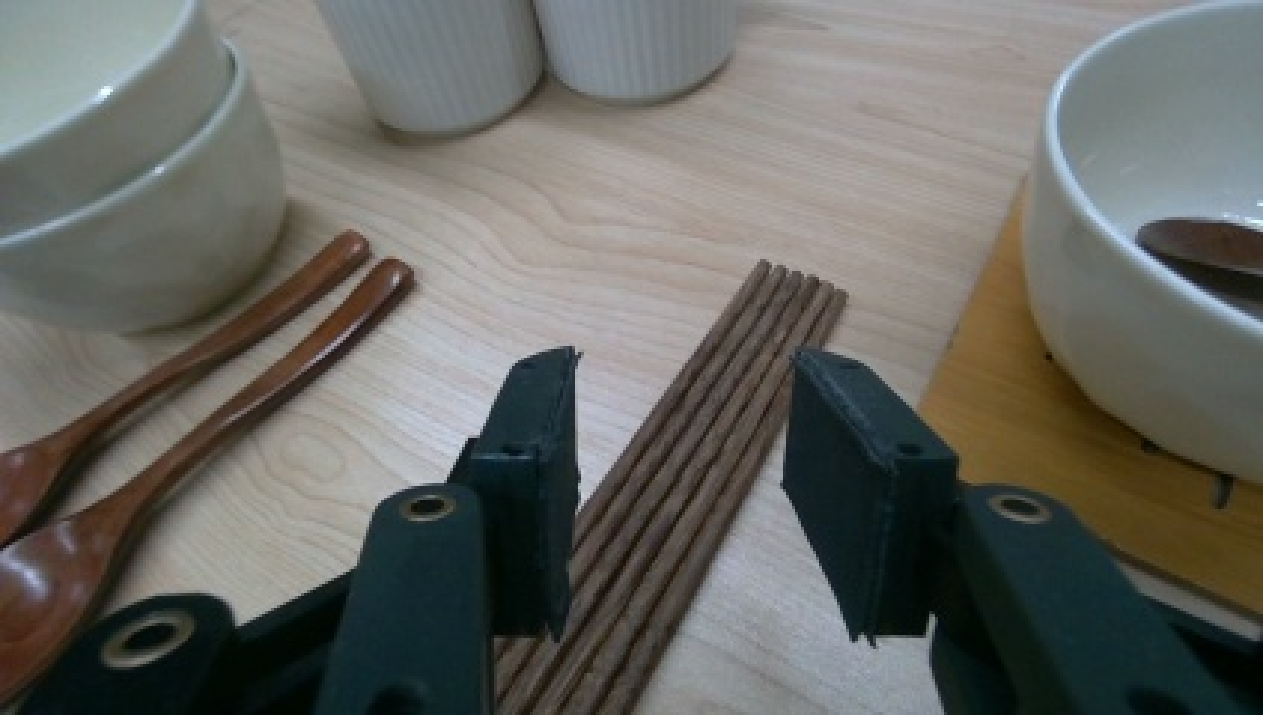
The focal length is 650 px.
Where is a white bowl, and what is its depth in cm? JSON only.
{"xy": [141, 260], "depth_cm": 19.6}
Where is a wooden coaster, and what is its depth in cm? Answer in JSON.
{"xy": [1038, 439], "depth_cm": 16.6}
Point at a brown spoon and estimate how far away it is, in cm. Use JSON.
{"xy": [64, 561], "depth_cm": 17.2}
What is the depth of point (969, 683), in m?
0.064
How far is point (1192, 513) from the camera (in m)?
0.150
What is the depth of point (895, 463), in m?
0.072
